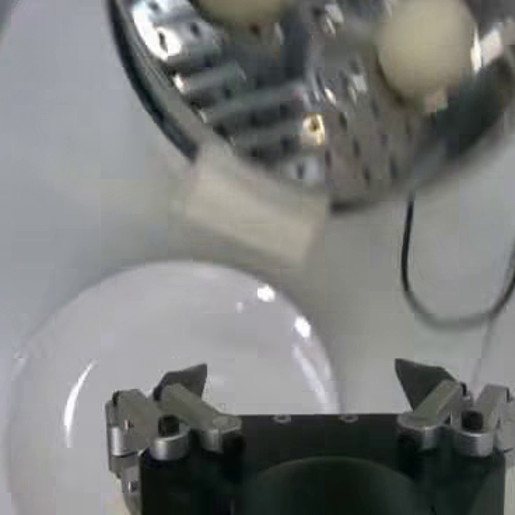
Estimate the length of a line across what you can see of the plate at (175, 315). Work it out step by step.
Real size ≈ 29.2 cm
Edges: (6, 449), (298, 309)
Size in pixels = √((298 − 6)² + (449 − 309)²) = 324 px
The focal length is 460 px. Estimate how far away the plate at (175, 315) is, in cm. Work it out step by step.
Distance = focal length × real size / size in pixels = 460 × 29.2 / 324 = 41.5 cm
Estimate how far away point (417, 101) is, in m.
0.353
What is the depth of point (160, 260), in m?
0.454
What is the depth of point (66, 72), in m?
0.432
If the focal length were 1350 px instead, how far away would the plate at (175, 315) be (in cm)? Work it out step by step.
Distance = focal length × real size / size in pixels = 1350 × 29.2 / 324 = 121.7 cm
